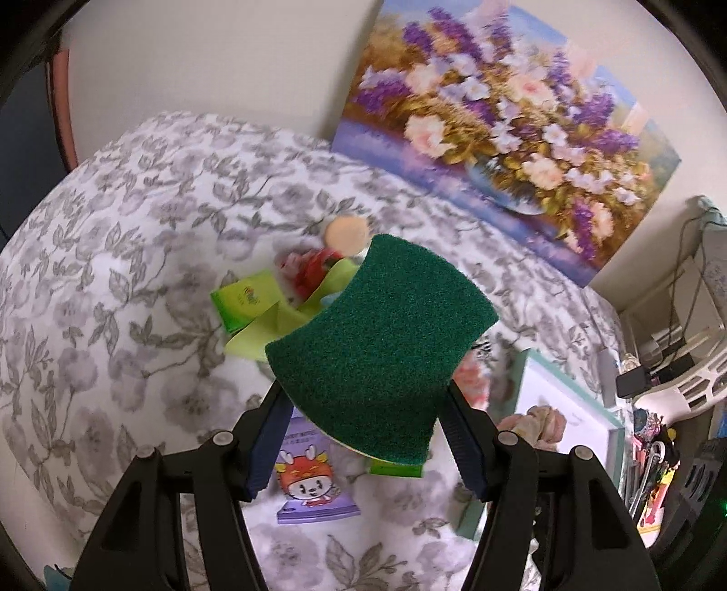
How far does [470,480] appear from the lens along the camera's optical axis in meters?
0.071

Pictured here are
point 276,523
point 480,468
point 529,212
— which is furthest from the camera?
point 529,212

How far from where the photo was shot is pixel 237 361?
9.01 inches

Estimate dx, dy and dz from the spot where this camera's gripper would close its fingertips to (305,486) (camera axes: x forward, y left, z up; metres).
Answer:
(0.038, 0.040, -0.090)

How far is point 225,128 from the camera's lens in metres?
0.412

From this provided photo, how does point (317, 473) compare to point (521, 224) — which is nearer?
point (317, 473)

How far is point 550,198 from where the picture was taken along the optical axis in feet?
1.229

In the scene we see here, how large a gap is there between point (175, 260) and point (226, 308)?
0.351 feet

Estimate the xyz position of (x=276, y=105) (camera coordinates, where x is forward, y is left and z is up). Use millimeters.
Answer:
(430, 172, 415)

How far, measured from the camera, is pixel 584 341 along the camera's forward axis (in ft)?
1.240

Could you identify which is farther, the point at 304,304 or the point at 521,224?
the point at 521,224

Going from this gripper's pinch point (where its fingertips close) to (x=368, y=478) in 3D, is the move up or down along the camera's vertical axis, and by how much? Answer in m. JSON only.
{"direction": "down", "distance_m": 0.108}

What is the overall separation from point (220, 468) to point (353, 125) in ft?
1.614

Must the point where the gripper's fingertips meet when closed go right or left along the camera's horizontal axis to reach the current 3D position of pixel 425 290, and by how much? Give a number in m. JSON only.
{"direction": "right", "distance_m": 0.029}

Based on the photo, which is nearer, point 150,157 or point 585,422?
point 585,422

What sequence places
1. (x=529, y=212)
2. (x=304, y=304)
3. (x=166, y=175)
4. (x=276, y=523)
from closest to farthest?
(x=276, y=523) < (x=304, y=304) < (x=166, y=175) < (x=529, y=212)

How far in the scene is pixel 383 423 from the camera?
0.328ft

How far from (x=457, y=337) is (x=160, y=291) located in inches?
11.02

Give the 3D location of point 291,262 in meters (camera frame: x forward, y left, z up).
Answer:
(0.272, 0.071, 0.049)

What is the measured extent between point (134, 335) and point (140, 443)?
0.105 m

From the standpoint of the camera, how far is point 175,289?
9.50 inches

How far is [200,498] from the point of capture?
0.047 meters

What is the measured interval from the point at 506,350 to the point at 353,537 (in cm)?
27.6

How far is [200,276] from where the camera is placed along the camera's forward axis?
25.7 cm

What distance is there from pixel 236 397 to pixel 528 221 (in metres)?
0.514

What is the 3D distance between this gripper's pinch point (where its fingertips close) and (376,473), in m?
0.124

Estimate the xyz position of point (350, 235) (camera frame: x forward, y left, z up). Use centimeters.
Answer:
(29.4, 1.3, 8.3)
